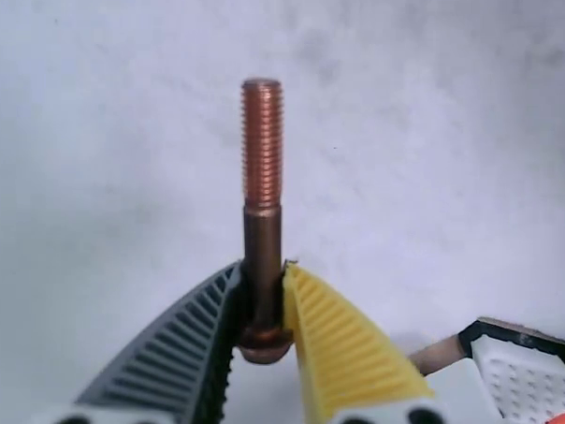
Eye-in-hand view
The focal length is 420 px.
Estimate how far from the lens the spot at pixel (370, 395) is.
83 mm
What's the depth of the spot at pixel (1, 385) in this frame?
270 mm
What depth would a depth sensor at the camera report for the spot at pixel (71, 104)?
204 mm
I need to know: is the spot at pixel (265, 160) nearer the camera than the spot at pixel (62, 343) is? Answer yes or no.
yes
Work out how far the spot at pixel (204, 209) is from the camera's viewpoint.
222 mm
Could you estimate how far the spot at pixel (328, 299) is from the camera?
110 mm
how far between the spot at pixel (62, 343) and the spot at pixel (370, 395)
233 mm
Distance, the spot at pixel (328, 299) to the spot at pixel (1, 385)?
263 mm
